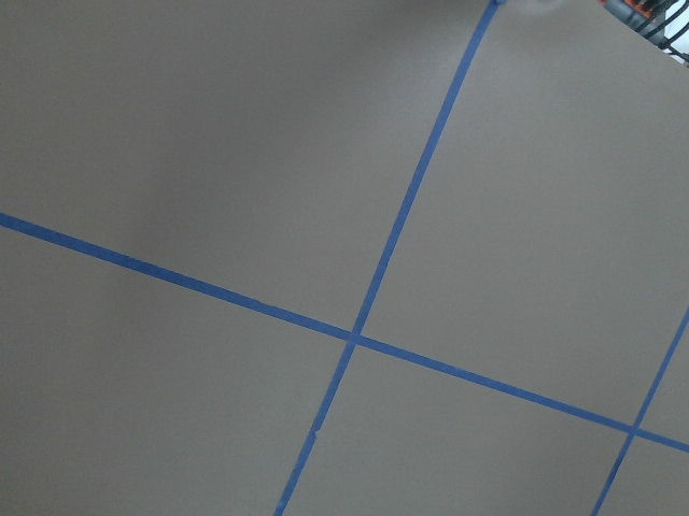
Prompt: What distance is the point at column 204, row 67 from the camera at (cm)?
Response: 41.5 centimeters

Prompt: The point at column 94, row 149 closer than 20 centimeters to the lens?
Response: no

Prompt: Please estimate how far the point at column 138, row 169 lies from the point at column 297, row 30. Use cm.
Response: 17.9 centimeters

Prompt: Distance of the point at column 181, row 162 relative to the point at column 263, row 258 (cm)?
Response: 10.8 centimeters

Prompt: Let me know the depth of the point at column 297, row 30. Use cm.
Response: 43.0 centimeters

